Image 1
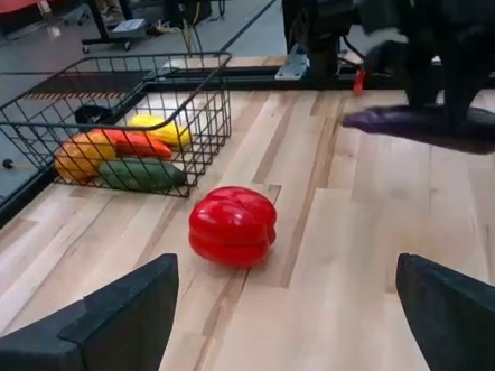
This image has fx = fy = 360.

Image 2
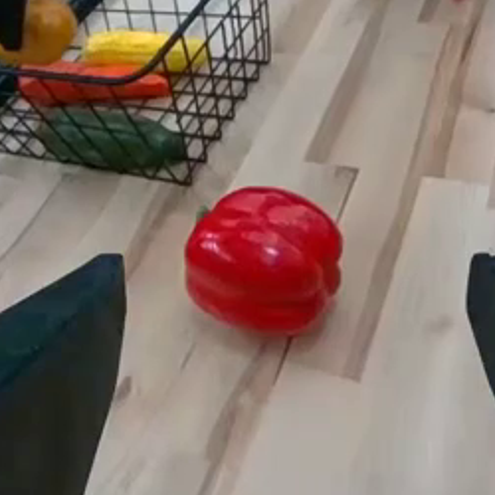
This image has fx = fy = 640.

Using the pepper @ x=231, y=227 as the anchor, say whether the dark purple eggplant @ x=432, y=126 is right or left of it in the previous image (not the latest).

Right.

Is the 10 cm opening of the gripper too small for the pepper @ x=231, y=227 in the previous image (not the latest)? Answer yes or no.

No.

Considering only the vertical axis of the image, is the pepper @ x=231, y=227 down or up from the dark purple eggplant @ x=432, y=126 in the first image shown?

Down.

